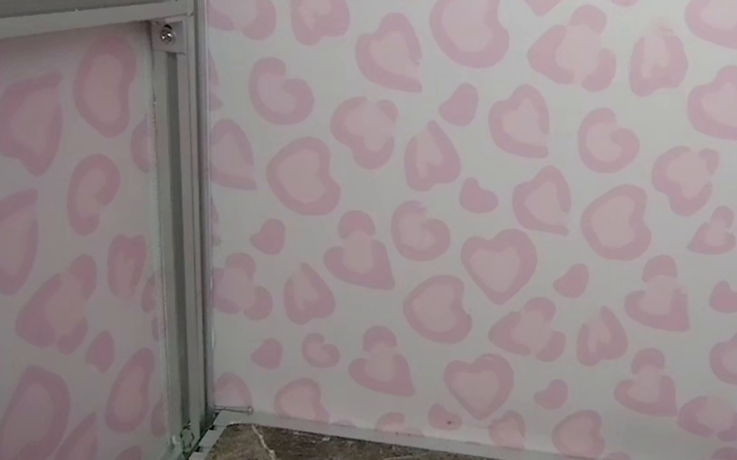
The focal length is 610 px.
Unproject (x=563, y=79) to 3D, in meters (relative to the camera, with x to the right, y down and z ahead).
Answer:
(0.175, -0.126, 0.520)

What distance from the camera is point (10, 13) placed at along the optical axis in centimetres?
39.9

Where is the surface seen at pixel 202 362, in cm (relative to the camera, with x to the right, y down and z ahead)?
(-15.5, 12.4, 68.1)

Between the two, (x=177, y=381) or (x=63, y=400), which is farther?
(x=177, y=381)

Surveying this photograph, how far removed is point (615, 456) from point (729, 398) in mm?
135

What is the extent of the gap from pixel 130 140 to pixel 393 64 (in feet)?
0.731

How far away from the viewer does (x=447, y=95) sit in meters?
0.549

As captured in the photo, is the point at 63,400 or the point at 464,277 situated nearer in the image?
the point at 63,400

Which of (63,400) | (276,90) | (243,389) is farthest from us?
(243,389)

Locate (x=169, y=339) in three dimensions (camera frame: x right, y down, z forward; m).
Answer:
(-0.180, 0.098, 0.662)

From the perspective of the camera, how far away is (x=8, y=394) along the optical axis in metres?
0.490

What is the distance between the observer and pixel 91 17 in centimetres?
44.9

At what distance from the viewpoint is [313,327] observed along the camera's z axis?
663mm

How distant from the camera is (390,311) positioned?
2.090 ft

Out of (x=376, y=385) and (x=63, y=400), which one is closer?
(x=63, y=400)

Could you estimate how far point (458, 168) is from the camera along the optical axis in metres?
0.570

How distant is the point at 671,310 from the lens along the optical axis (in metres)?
0.565

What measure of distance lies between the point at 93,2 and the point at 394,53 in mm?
220

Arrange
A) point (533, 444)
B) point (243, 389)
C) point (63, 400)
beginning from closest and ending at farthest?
1. point (63, 400)
2. point (533, 444)
3. point (243, 389)

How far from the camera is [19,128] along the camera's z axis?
1.498 ft

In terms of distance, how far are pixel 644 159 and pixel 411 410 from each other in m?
0.347

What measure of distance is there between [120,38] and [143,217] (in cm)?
14.7

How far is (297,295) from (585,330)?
0.293 m
